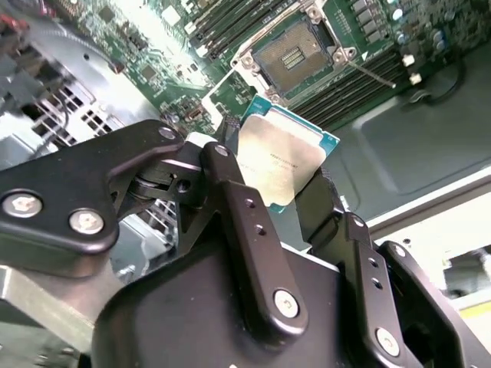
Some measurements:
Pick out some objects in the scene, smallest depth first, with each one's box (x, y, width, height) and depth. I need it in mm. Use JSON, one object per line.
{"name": "black memory slot", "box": [195, 0, 66, 44], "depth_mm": 265}
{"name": "black memory slot", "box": [199, 0, 68, 44], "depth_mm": 271}
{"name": "black memory slot", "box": [209, 0, 75, 59], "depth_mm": 277}
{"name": "metal CPU socket", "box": [252, 20, 82, 75], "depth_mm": 282}
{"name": "green motherboard", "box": [50, 0, 440, 133], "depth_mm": 292}
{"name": "black memory slot", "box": [295, 55, 103, 60], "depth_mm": 293}
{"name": "black memory slot", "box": [314, 71, 90, 57], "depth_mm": 304}
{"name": "black memory slot", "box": [302, 66, 100, 57], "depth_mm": 306}

